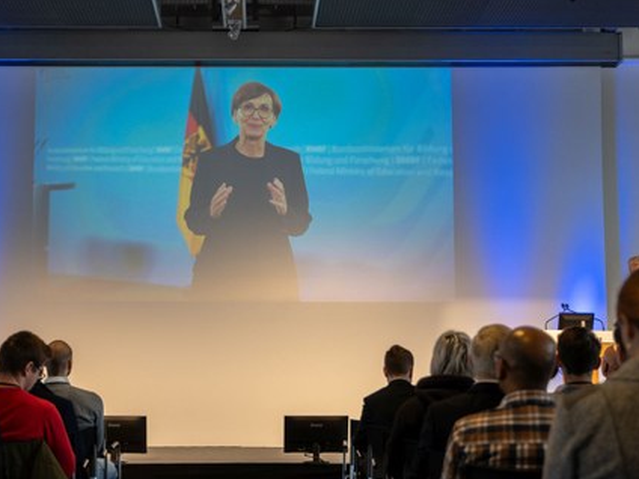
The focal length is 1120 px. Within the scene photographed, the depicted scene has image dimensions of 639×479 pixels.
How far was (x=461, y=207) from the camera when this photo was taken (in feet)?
34.5

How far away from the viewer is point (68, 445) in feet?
15.9

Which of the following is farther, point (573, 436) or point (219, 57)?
point (219, 57)

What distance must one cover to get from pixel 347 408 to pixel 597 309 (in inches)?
97.0

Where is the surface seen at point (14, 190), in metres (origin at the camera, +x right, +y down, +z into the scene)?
(-2.84, -0.45, 10.28)

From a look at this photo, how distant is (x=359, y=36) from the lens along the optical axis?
10.3m

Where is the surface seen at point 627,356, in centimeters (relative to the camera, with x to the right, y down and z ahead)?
(71, 27, 267)

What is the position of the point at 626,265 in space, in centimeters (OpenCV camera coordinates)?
(290, 24, 1086)

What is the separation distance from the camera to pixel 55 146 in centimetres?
1027

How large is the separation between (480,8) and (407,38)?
105 cm

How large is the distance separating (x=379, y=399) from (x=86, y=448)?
5.35 feet

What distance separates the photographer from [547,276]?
1051 centimetres

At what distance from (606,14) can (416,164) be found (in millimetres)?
2114

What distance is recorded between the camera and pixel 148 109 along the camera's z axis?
10.3 meters

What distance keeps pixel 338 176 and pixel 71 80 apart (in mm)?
2644

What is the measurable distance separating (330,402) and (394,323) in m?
0.93

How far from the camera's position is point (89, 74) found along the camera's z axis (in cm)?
1033

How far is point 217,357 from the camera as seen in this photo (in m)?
10.3

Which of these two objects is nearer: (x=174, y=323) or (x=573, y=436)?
(x=573, y=436)

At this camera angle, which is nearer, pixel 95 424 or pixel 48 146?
pixel 95 424

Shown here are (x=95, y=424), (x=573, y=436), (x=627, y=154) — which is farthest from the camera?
(x=627, y=154)

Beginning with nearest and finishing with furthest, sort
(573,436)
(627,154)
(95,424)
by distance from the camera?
(573,436) < (95,424) < (627,154)

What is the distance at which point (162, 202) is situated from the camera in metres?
10.2
